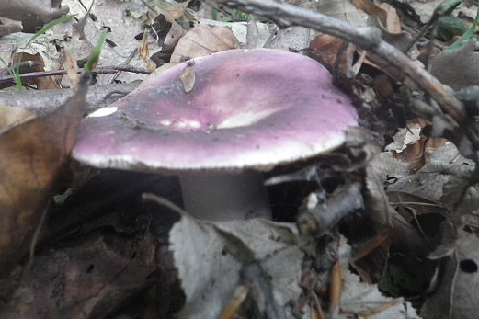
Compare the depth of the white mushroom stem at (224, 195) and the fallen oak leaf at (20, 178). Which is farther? The white mushroom stem is further.
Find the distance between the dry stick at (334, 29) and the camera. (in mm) Around 193 millimetres.
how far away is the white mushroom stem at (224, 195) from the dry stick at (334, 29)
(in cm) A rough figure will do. Around 6 centimetres, point to point.
